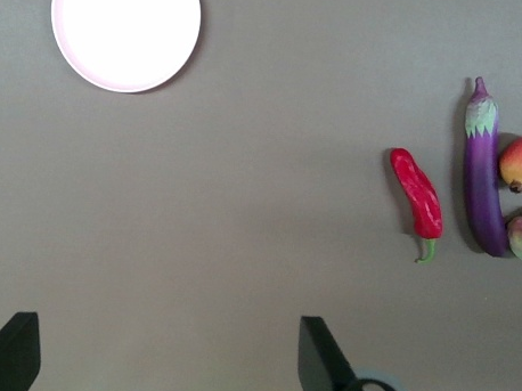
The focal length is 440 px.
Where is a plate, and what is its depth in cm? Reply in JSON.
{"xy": [127, 7], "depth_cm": 59.1}
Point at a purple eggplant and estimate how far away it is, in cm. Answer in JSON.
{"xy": [486, 221], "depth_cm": 60.6}
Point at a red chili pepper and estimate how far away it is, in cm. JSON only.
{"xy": [415, 181], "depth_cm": 59.9}
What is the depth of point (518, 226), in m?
0.604
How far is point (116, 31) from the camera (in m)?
0.599
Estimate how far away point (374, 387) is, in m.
0.105
